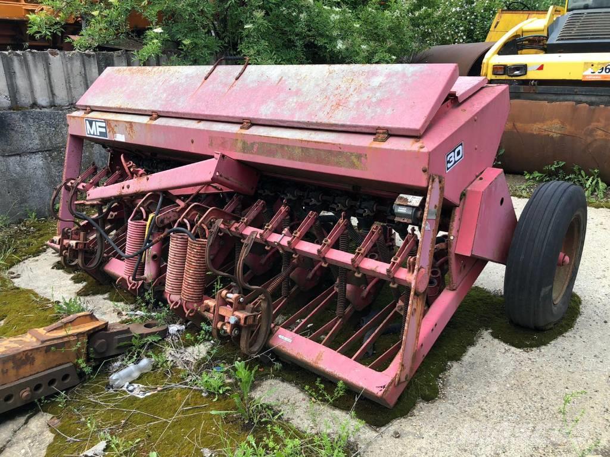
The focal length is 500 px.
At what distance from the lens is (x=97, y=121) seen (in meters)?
3.46

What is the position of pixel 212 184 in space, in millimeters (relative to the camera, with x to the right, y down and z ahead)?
(-501, -239, 2725)

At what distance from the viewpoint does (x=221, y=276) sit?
3318mm

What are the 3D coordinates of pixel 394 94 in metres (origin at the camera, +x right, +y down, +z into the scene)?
(0.40, -0.60, 2.24)

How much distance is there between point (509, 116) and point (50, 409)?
15.9 ft

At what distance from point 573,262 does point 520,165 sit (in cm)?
282

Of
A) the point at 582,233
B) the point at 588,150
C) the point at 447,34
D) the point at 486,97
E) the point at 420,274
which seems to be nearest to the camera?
the point at 420,274

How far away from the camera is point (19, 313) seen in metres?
3.20

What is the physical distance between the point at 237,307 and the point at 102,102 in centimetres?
203

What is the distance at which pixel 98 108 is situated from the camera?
3.53 metres

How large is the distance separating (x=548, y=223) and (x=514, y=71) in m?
3.37

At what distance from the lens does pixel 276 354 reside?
2527mm

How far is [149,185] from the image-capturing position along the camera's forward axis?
2916 millimetres

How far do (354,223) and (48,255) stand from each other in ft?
8.73

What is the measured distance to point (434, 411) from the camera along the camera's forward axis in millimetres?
2229

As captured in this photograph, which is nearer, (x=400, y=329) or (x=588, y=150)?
(x=400, y=329)

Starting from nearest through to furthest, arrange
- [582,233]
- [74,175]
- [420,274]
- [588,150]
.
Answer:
[420,274] < [582,233] < [74,175] < [588,150]

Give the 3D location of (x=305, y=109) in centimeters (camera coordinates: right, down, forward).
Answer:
(0, -58, 244)

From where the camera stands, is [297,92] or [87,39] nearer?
[297,92]

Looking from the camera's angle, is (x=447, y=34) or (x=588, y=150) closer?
(x=588, y=150)

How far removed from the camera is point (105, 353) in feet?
8.46

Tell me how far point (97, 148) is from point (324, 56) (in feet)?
9.00

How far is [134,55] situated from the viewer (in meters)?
5.46
